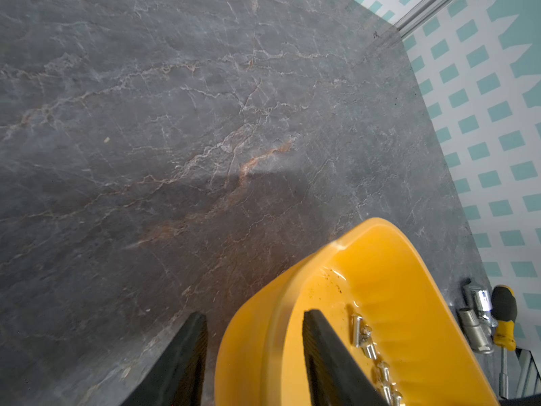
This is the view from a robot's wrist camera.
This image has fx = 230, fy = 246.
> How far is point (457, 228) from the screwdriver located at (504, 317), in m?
~0.153 meters
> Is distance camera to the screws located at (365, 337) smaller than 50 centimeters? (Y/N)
Y
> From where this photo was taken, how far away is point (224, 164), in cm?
~18.8 centimeters
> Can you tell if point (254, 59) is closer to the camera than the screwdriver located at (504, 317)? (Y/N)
Y
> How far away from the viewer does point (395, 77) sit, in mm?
~476 millimeters
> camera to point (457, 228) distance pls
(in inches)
~18.5 inches
